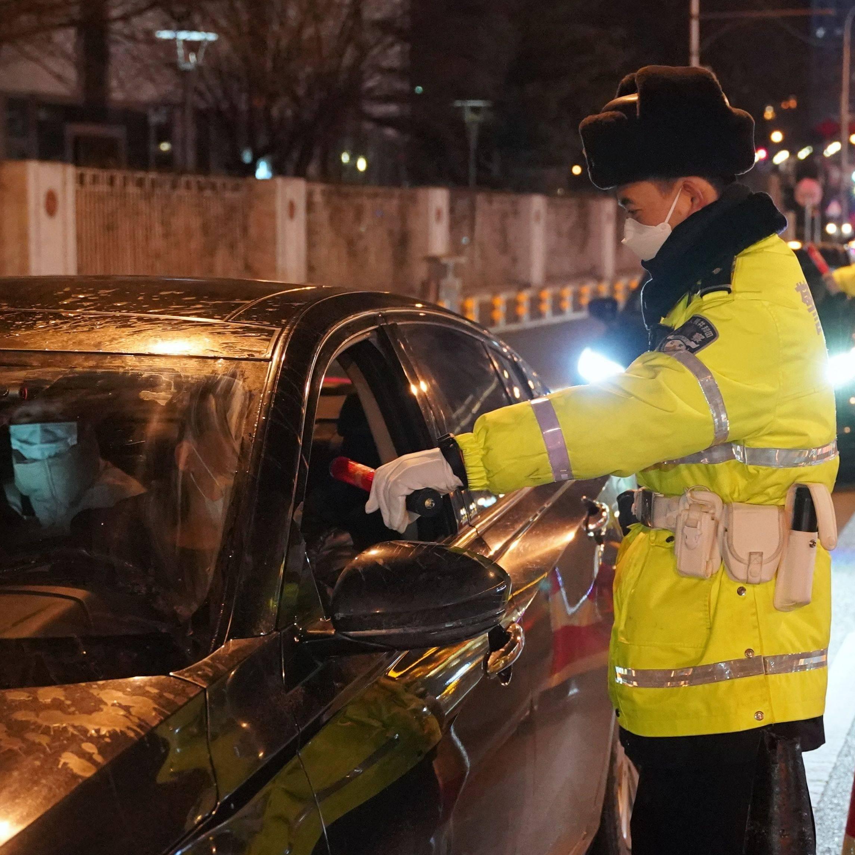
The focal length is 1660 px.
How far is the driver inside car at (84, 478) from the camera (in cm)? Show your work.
Edge pixels: (4, 489), (145, 489)
True span ≈ 25.5 cm
Apparent span = 145 − 4 = 141 px
Depth = focal length × true span / apparent span = 1660 × 25.5 / 141 = 300.2 cm
